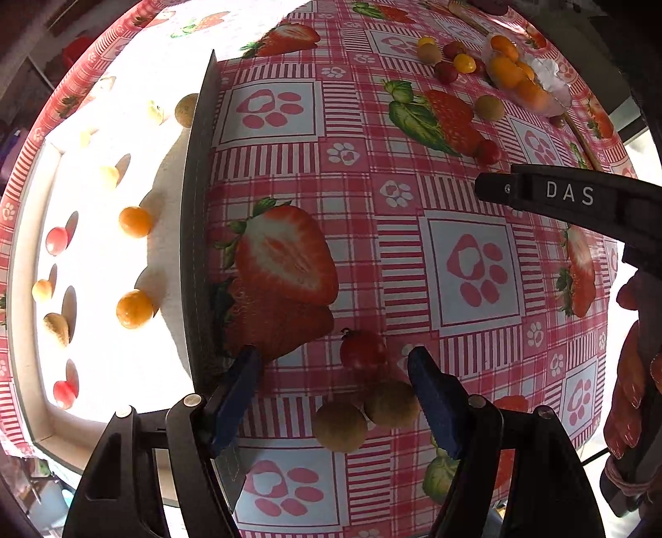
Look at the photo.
Camera distance of the red cherry tomato near <362, 350>? [centimetres]
11.0 centimeters
Please report the distance between the lens and pixel <444, 335>. [centimetres]
13.0 centimeters
does pixel <337, 164> exceed 6 centimeters in distance from the camera
yes
Less than 30 centimeters from the camera: is that where pixel <169, 165> is?
yes
Distance between the red cherry tomato near <362, 350> and pixel <337, 164> please
[centimetres]
10.6 centimeters
How far is pixel <328, 147> from me, looking through this camera? [centimetres]
14.2 centimeters
